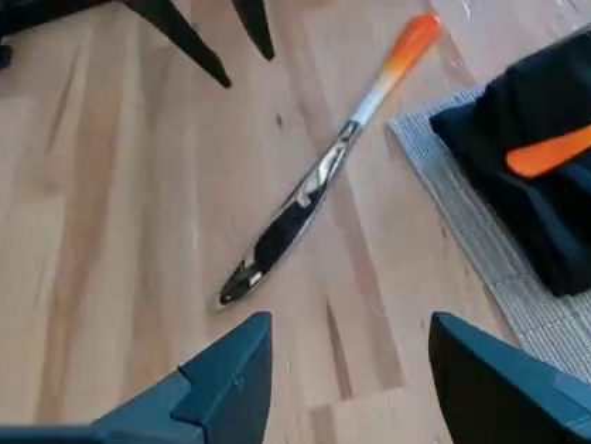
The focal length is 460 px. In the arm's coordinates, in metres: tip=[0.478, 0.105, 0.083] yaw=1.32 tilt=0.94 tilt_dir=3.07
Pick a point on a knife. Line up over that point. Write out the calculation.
Knife: at (316, 184)
Going straight down, the gripper lands at: (394, 417)
Gap right in the picture: about -0.033 m
Gap up in the picture: about 0.124 m
Picture right, in the arm's axes = (cos(yaw), sin(yaw)) = (cos(1.32), sin(1.32)) = (0.248, 0.969)
Picture up, in the arm's axes = (-sin(yaw), cos(yaw)) = (-0.969, 0.248)
Move = gap right * picture right + gap up * picture up = -0.033 * (0.248, 0.969) + 0.124 * (-0.969, 0.248) = (-0.128, -0.001) m
New position = tip + move = (0.478, 0.105) + (-0.128, -0.001) = (0.350, 0.104) m
Length of the move = sqrt((-0.128)^2 + (-0.001)^2) = 0.128 m
Lined up before moving (within 0.02 m)? 0.128 >= 0.02, so no
